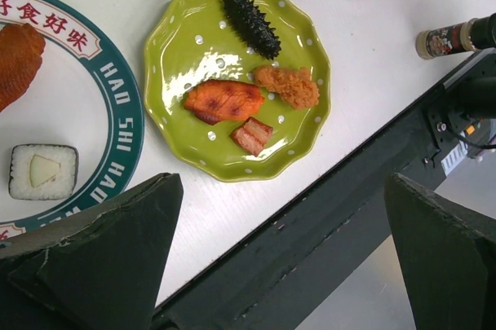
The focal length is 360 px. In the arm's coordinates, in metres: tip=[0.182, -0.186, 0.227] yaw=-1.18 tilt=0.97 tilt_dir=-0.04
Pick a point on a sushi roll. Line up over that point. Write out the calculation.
Sushi roll: at (42, 162)
Spot straight below the gripper: (172, 153)
Gap right in the picture ~ -0.097 m
Gap up in the picture ~ -0.003 m
Picture right, in the arm's axes = (cos(yaw), sin(yaw)) = (cos(-1.18), sin(-1.18)) = (0.381, -0.925)
Picture up, in the arm's axes = (-sin(yaw), cos(yaw)) = (0.925, 0.381)
Move = gap right * picture right + gap up * picture up = -0.097 * (0.381, -0.925) + (-0.003) * (0.925, 0.381) = (-0.040, 0.089) m
Target = tip + move = (0.182, -0.186) + (-0.040, 0.089) = (0.142, -0.097) m
Distance to move = sqrt((-0.040)**2 + 0.089**2) = 0.098 m
Already lined up (within 0.02 m)? 0.098 >= 0.02, so no
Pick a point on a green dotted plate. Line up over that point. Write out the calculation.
Green dotted plate: at (197, 52)
Spot straight below the gripper: (172, 153)
Gap right in the picture ~ 0.025 m
Gap up in the picture ~ 0.092 m
Picture right, in the arm's axes = (cos(yaw), sin(yaw)) = (cos(-1.18), sin(-1.18)) = (0.381, -0.925)
Picture up, in the arm's axes = (-sin(yaw), cos(yaw)) = (0.925, 0.381)
Move = gap right * picture right + gap up * picture up = 0.025 * (0.381, -0.925) + 0.092 * (0.925, 0.381) = (0.095, 0.012) m
Target = tip + move = (0.182, -0.186) + (0.095, 0.012) = (0.277, -0.174) m
Distance to move = sqrt(0.095**2 + 0.012**2) = 0.096 m
Already lined up (within 0.02 m)? 0.096 >= 0.02, so no
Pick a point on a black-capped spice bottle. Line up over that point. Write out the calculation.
Black-capped spice bottle: at (477, 34)
Spot straight below the gripper: (172, 153)
Gap right in the picture ~ 0.337 m
Gap up in the picture ~ 0.132 m
Picture right, in the arm's axes = (cos(yaw), sin(yaw)) = (cos(-1.18), sin(-1.18)) = (0.381, -0.925)
Picture up, in the arm's axes = (-sin(yaw), cos(yaw)) = (0.925, 0.381)
Move = gap right * picture right + gap up * picture up = 0.337 * (0.381, -0.925) + 0.132 * (0.925, 0.381) = (0.250, -0.261) m
Target = tip + move = (0.182, -0.186) + (0.250, -0.261) = (0.432, -0.447) m
Distance to move = sqrt(0.250**2 + (-0.261)**2) = 0.361 m
Already lined up (within 0.02 m)? 0.361 >= 0.02, so no
